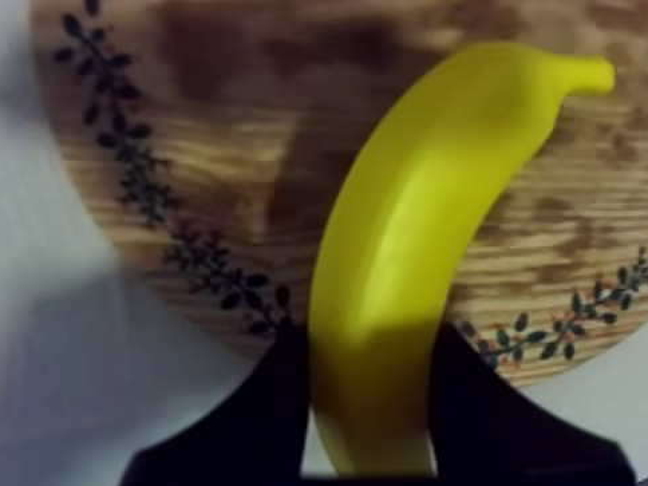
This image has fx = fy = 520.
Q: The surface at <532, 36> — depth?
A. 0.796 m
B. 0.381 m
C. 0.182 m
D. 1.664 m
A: C
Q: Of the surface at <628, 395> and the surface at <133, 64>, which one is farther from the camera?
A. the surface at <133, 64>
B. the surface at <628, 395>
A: B
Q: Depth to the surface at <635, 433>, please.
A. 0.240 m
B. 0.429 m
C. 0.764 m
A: A
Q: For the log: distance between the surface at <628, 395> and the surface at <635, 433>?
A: 0.031 m.
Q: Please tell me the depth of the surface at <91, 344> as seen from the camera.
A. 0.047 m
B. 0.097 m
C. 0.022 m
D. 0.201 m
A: D
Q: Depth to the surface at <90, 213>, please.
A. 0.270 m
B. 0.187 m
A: B
